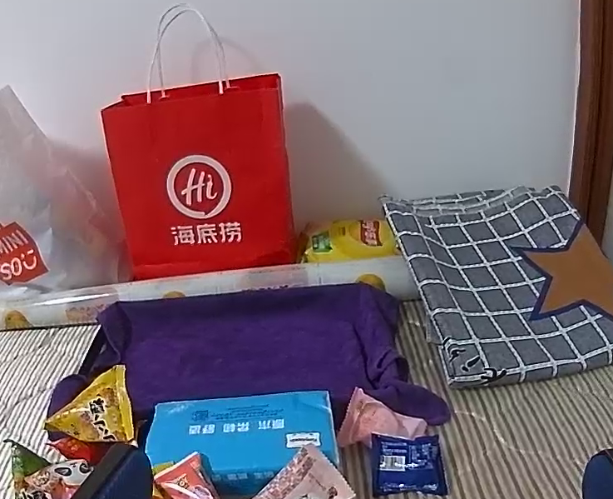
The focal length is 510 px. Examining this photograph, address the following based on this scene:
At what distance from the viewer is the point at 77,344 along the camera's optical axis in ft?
2.021

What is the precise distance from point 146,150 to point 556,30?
0.607m

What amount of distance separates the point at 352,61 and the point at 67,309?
51.2 centimetres

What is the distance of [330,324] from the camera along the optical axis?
0.591 meters

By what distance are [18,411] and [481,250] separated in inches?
23.74

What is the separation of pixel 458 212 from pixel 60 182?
1.802 feet

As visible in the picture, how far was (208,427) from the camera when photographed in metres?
0.387

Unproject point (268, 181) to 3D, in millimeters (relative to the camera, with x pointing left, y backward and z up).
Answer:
(48, -628, 84)

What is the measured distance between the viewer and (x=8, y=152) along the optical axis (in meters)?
0.559

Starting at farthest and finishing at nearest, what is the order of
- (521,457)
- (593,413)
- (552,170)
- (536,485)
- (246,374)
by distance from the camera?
(552,170) → (246,374) → (593,413) → (521,457) → (536,485)

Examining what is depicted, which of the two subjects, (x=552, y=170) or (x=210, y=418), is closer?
(x=210, y=418)

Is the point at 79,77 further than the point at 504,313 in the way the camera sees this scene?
Yes

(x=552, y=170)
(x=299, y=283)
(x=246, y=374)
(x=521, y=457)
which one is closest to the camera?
(x=521, y=457)

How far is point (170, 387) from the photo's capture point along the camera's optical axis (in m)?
0.521

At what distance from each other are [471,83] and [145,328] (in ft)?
1.841

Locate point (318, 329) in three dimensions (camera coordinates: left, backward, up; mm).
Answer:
(-14, -588, -92)

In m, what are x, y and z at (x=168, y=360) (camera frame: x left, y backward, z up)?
(0.160, -0.563, -0.123)

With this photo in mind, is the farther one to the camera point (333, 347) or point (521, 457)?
point (333, 347)

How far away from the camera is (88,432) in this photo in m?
0.393

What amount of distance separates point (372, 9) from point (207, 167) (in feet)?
1.025

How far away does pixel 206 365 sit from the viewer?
55.3 cm

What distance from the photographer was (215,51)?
676 millimetres

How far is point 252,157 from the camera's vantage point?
2.017ft
